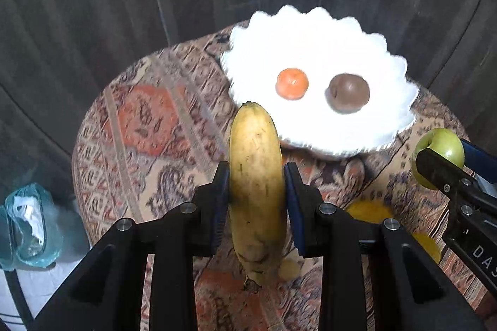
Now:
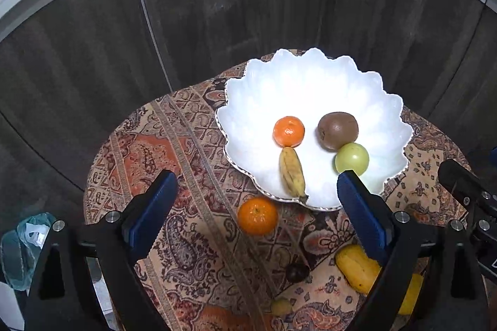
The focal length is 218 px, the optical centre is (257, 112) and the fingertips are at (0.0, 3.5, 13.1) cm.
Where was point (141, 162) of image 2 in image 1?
[136, 113]
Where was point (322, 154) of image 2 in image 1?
[328, 110]
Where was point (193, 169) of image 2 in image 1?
[193, 118]
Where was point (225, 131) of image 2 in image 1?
[231, 74]
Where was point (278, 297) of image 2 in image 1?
[285, 258]
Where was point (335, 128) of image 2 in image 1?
[348, 89]
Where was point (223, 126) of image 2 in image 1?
[229, 69]
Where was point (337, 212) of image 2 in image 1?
[345, 165]
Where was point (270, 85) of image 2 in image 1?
[275, 38]
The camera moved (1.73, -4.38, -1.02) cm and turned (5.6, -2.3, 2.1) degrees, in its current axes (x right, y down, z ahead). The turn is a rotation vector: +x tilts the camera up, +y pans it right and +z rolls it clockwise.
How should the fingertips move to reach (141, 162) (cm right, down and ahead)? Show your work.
Match in image 1: (136, 113)
Lens distortion: too large to triangulate
Depth ~ 30.7 cm
Right of the camera ~ -18.5 cm
Down from the camera ~ 8.0 cm
From the fingertips = (right, down, depth) - fingertips = (-18.5, 8.0, 30.7) - (0.0, 3.5, 13.1) = (-18.5, 4.5, 17.6) cm
Between the fingers? no
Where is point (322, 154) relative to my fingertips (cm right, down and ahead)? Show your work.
Match in image 1: (328, 110)
Lens distortion: too large to triangulate
Depth ~ 31.0 cm
Right of the camera ~ 9.8 cm
Down from the camera ~ 6.3 cm
From the fingertips = (right, down, depth) - fingertips = (9.8, 6.3, 31.0) - (0.0, 3.5, 13.1) = (9.8, 2.8, 17.9) cm
Between the fingers? no
